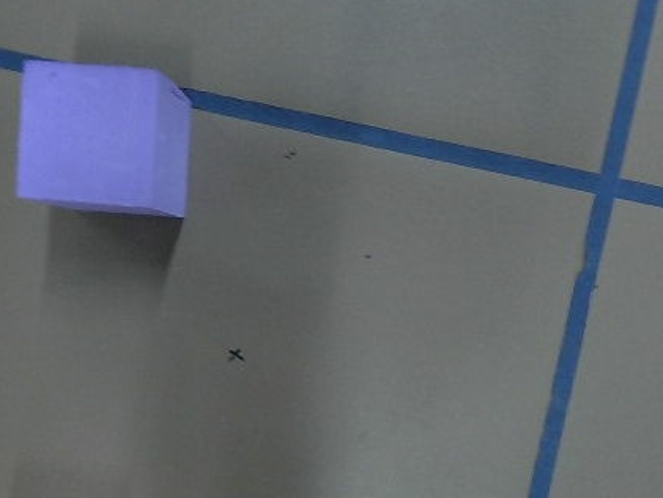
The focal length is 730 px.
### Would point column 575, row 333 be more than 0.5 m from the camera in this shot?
nope

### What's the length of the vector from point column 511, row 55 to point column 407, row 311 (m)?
I'd say 0.141 m.

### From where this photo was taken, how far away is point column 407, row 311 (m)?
It's 0.374 m away.

